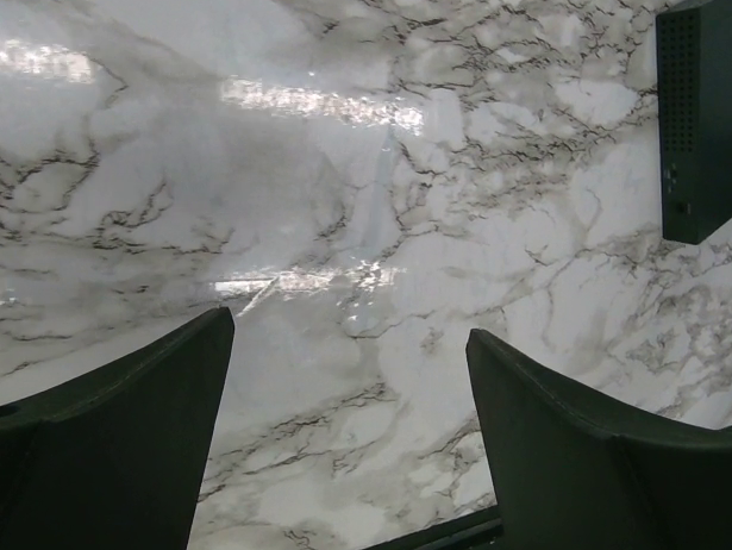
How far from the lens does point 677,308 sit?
1.304 ft

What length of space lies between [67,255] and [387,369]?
0.162 meters

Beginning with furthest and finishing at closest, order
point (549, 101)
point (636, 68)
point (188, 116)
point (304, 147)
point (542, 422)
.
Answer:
point (636, 68) > point (549, 101) > point (304, 147) > point (188, 116) > point (542, 422)

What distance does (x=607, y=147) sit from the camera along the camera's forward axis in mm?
295

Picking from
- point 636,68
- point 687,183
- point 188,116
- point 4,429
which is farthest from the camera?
point 687,183

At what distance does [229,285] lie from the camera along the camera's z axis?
20.1 centimetres

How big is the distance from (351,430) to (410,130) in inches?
6.36

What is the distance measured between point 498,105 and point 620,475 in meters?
0.220

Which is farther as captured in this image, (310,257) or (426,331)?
(426,331)

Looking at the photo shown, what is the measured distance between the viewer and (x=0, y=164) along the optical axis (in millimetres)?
152

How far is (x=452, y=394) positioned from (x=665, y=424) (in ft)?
0.727

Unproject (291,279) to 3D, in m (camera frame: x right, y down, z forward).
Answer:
(-0.034, 0.002, 0.214)

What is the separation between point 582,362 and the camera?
349 mm

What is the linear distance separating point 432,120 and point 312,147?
0.064 metres

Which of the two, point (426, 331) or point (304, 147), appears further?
point (426, 331)

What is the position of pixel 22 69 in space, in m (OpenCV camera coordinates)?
(-0.110, -0.066, 0.149)

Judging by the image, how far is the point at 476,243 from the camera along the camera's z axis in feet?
0.865

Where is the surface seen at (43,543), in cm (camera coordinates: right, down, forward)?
(-4.8, 4.0, 6.7)

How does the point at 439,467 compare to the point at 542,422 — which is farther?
the point at 439,467

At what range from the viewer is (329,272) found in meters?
0.223

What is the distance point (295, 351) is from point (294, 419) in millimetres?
38

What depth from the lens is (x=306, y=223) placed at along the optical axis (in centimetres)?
21.0

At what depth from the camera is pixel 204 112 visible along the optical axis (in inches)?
7.00
